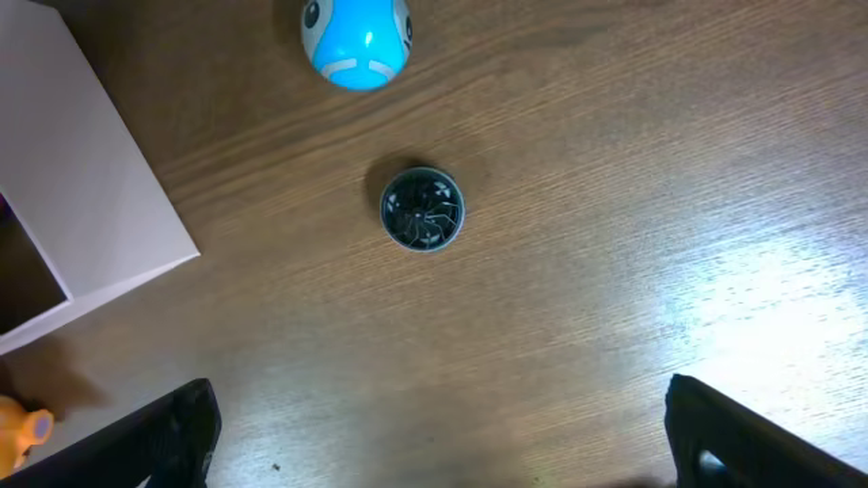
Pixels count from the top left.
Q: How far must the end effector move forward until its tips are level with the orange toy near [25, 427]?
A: 19.1 centimetres
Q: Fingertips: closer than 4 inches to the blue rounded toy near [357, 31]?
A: No
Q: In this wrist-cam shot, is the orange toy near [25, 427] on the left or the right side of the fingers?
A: Left
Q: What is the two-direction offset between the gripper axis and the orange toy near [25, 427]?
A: Left 33.6 centimetres; down 21.8 centimetres
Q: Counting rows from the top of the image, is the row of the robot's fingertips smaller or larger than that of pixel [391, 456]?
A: Smaller
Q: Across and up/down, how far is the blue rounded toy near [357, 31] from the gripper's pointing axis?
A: Left 3.7 centimetres; up 7.6 centimetres
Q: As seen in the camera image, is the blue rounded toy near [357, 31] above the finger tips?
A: Yes
